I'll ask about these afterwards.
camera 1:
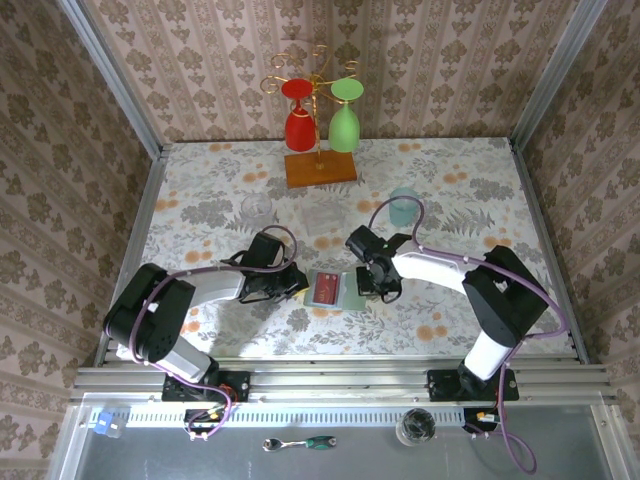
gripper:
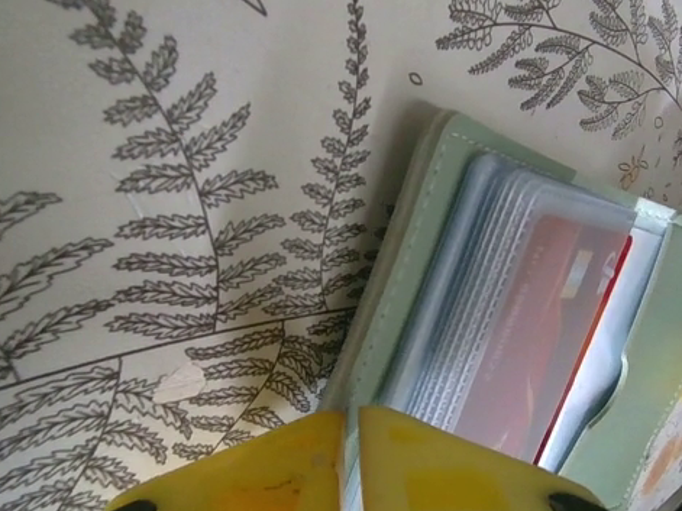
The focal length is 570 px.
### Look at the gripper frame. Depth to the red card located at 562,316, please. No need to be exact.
That's 5 inches.

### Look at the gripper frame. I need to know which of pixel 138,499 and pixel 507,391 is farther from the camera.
pixel 507,391

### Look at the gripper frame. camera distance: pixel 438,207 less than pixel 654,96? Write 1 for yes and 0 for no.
1

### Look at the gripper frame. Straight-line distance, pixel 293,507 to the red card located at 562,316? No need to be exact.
I get 3 inches.

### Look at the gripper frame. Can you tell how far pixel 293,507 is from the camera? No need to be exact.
Maybe 3 inches.

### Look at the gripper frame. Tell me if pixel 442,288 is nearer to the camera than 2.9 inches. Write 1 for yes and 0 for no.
0

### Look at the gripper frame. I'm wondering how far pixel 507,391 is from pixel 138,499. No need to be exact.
Just about 3 inches.

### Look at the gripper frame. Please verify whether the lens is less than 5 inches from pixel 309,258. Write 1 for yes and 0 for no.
1

